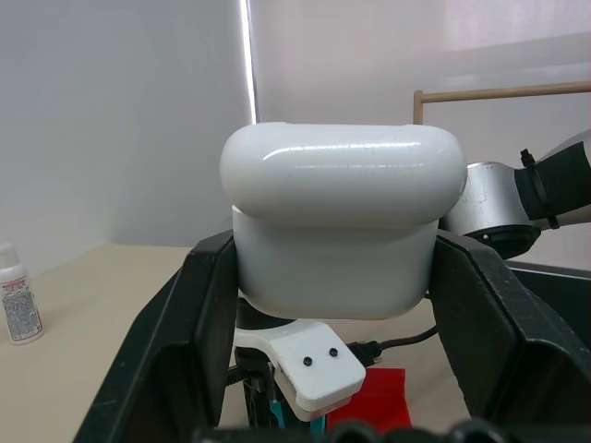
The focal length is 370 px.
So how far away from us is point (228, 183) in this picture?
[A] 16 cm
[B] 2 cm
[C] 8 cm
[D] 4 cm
C

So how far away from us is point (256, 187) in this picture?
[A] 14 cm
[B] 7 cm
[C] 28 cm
B

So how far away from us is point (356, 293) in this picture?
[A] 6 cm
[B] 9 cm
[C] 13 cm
B

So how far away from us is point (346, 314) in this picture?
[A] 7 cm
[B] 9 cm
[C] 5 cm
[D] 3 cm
B

